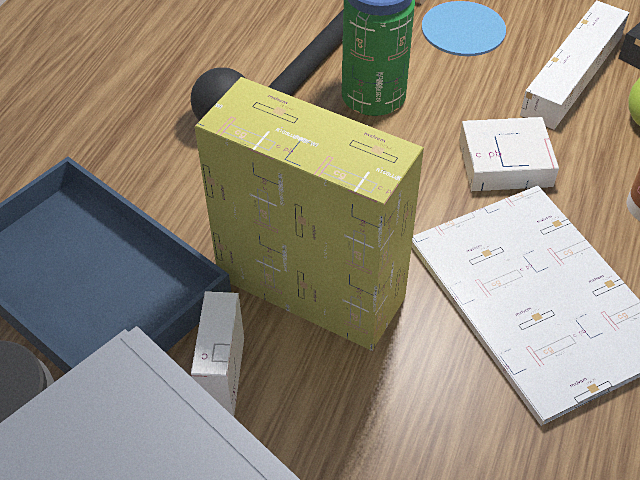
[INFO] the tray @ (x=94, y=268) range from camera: 82.9 centimeters.
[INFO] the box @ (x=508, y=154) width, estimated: 8.9 centimeters.
